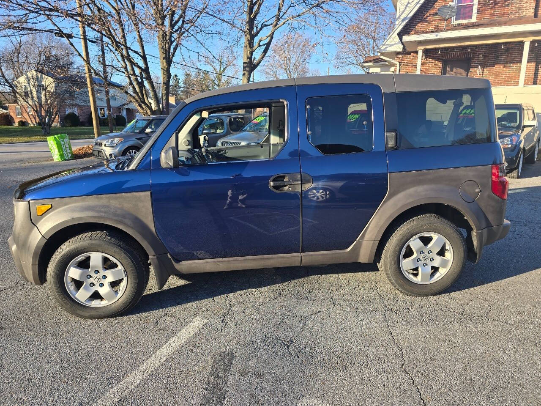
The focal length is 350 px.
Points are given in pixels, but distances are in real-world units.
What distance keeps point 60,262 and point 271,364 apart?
1910mm

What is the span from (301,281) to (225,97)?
1978 millimetres

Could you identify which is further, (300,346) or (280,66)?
(280,66)

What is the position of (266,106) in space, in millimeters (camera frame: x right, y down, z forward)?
(-32, -866, 3152)

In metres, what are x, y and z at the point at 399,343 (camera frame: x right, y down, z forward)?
(0.98, 1.07, 2.66)

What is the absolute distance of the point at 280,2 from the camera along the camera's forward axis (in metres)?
13.7

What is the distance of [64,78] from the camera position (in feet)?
51.1

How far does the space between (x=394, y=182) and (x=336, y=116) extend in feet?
2.53

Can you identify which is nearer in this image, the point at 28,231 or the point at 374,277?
the point at 28,231

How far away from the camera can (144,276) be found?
120 inches

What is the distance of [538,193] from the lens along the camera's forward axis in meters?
7.08

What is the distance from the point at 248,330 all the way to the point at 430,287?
5.70ft

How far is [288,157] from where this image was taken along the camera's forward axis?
3025 millimetres

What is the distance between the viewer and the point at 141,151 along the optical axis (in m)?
3.05

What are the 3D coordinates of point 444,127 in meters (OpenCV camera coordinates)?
(1.61, -0.70, 3.25)

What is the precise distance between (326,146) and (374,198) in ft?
2.06

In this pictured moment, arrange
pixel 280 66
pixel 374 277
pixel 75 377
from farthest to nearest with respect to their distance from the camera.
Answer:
pixel 280 66 → pixel 374 277 → pixel 75 377

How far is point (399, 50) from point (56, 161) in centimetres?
1572

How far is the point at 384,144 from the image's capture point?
3.11 meters

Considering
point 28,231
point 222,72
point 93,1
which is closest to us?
point 28,231

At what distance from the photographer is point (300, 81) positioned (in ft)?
10.3

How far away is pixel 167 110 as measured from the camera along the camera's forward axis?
1814cm

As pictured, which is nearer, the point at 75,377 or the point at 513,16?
the point at 75,377
